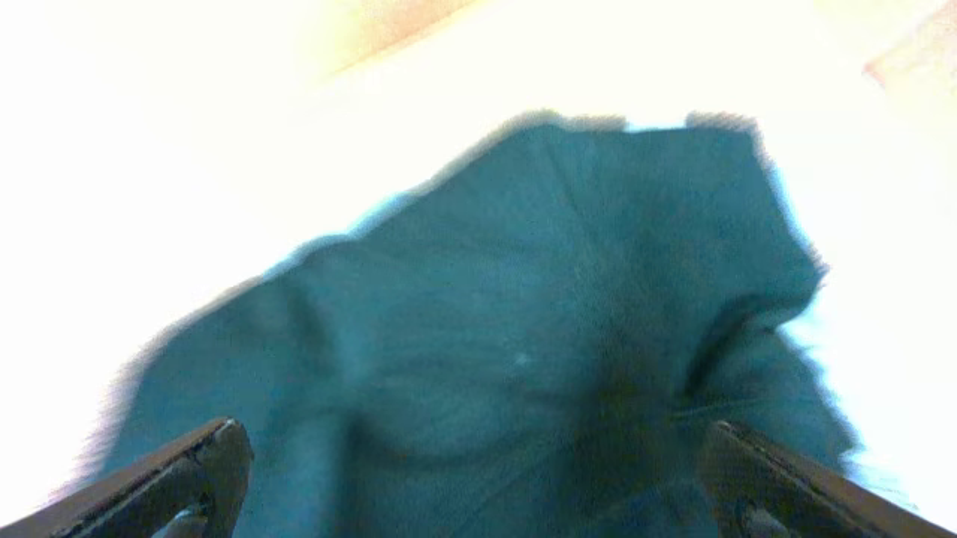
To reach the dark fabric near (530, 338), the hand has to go right.
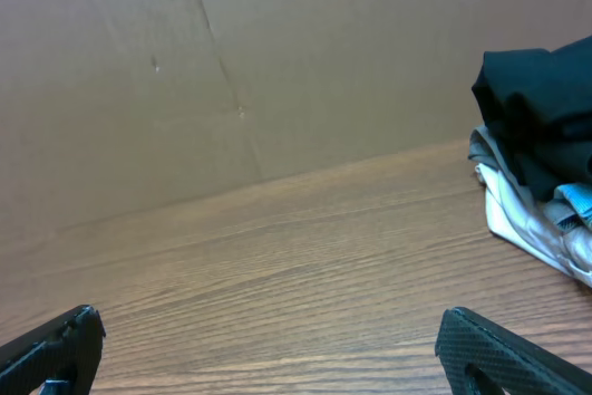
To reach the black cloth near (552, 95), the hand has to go right.
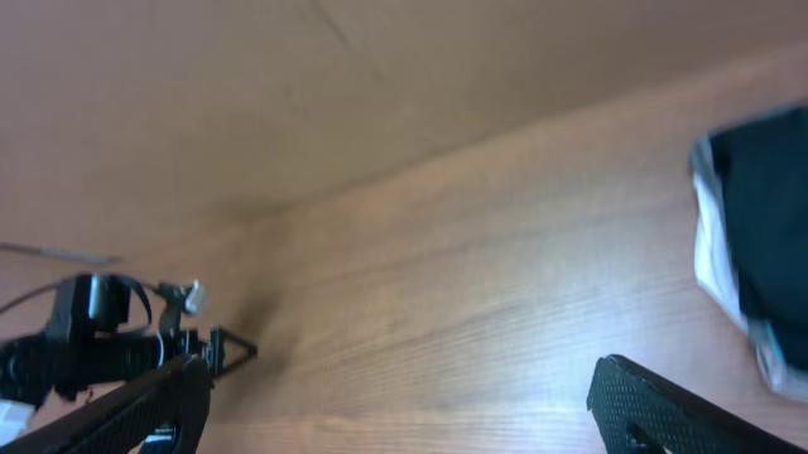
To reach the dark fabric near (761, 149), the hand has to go right.
